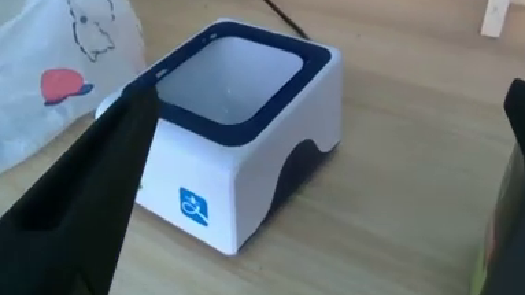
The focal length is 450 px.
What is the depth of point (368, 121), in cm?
32.6
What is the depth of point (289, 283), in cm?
23.0
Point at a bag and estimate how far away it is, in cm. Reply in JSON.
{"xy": [4, 43], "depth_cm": 28.9}
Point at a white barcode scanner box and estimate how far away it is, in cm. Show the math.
Pixel: (247, 80)
Edges: (145, 208), (306, 41)
Size in pixels = √((306 − 145)² + (208 − 41)²) = 232 px
Real size ≈ 13.2 cm
Depth = focal length × real size / size in pixels = 450 × 13.2 / 232 = 25.6 cm
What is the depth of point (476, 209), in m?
0.261
